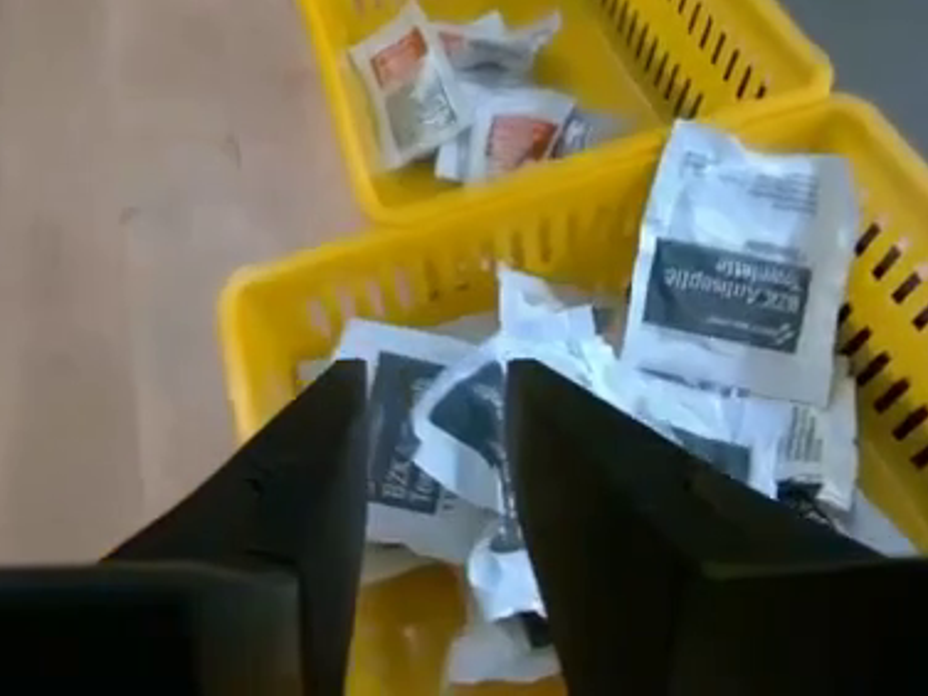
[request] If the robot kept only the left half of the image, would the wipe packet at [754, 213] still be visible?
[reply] No.
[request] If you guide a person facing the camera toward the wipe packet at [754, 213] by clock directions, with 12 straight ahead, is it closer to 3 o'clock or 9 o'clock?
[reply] 9 o'clock.
